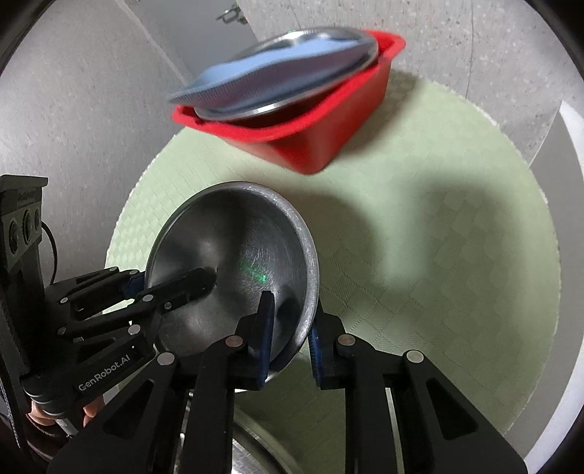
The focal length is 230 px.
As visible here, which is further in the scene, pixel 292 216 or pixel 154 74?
pixel 154 74

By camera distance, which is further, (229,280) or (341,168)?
(341,168)

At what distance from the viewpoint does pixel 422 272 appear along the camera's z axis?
135 millimetres

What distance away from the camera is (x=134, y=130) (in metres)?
1.221

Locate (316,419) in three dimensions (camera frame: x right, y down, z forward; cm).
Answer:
(2.1, 12.6, 12.0)

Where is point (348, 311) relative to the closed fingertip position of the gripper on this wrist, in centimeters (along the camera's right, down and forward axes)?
(4.1, 1.2, 1.5)

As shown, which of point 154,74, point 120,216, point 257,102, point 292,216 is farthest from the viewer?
point 154,74

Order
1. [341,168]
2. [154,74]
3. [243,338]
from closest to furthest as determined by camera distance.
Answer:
[243,338]
[341,168]
[154,74]

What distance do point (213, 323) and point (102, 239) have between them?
1.845 metres

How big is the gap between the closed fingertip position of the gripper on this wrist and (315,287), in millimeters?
43

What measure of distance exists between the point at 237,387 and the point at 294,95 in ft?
0.534

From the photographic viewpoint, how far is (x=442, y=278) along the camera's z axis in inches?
5.02

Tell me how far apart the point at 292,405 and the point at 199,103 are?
0.228 m

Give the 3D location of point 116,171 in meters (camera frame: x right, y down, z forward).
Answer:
(-1.235, -0.494, 1.243)

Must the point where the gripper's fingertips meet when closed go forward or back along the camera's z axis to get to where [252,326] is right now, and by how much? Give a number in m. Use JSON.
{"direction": "back", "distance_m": 0.043}

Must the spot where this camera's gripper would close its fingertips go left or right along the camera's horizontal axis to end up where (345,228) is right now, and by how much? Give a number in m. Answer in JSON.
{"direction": "right", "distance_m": 0.043}

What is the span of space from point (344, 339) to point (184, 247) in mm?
113

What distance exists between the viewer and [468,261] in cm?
12.3

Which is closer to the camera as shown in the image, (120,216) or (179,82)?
(120,216)

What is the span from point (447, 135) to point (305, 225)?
0.607 ft

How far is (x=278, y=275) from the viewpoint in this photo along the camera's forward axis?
0.430 ft

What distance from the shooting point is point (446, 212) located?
0.141m

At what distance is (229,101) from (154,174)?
25.3 centimetres

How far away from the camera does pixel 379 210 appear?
0.534ft

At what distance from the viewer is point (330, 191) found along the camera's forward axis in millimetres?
184

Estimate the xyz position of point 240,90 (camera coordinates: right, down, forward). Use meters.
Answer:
(-0.030, -0.097, 0.122)

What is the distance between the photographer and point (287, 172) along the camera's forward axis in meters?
0.208
